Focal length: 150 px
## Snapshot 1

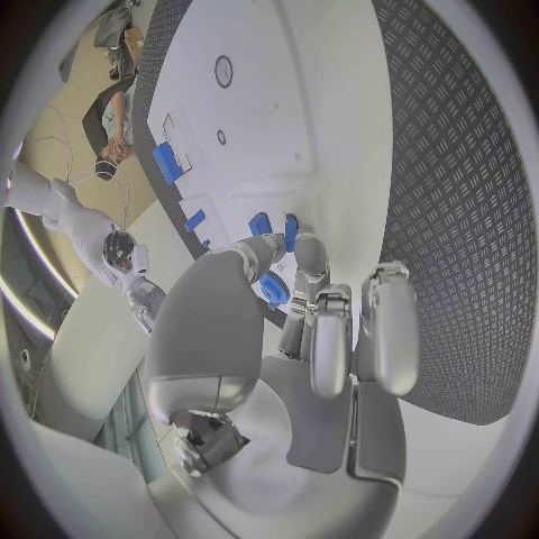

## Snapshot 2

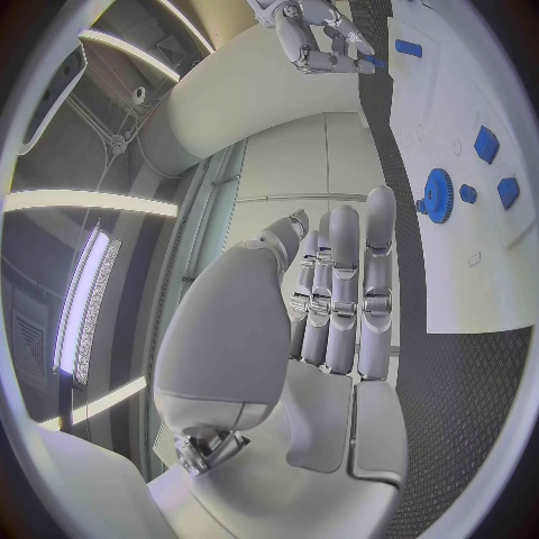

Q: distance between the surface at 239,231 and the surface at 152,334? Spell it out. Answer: Sixty-one inches
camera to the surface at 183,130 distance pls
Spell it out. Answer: Forty-three inches
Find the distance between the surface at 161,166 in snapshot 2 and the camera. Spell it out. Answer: Fifty-seven inches
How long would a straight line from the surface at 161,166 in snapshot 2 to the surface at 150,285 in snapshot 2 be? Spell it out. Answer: Forty-eight inches
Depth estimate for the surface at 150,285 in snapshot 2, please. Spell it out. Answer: Sixty-one inches
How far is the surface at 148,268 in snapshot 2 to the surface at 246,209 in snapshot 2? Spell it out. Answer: Sixty inches
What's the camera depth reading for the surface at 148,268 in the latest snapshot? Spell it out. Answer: Sixty-four inches
